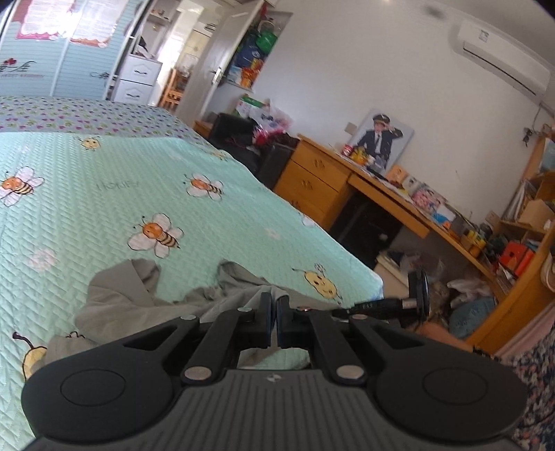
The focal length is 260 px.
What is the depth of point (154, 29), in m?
1.862
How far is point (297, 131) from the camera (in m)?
2.172
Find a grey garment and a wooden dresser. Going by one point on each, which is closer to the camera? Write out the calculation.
Grey garment: pixel (122, 306), depth ≈ 28.4 cm
Wooden dresser: pixel (313, 184), depth ≈ 157.1 cm
Compare the depths: 28.4 < 157.1
Answer: grey garment
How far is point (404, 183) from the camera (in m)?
1.666
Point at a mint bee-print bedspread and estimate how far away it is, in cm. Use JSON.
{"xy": [85, 204], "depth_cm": 43.8}
